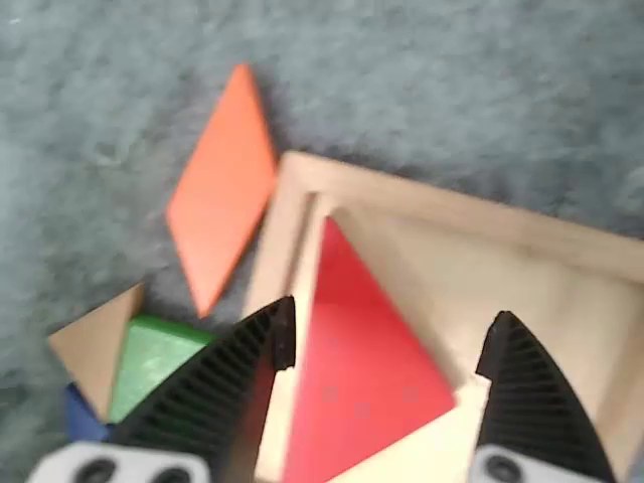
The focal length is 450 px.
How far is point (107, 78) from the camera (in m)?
0.144
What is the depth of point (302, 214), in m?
0.135
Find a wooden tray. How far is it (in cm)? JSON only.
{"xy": [403, 197], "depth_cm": 13.0}
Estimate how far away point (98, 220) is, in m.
0.151
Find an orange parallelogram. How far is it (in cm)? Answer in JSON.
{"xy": [222, 192], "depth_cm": 13.5}
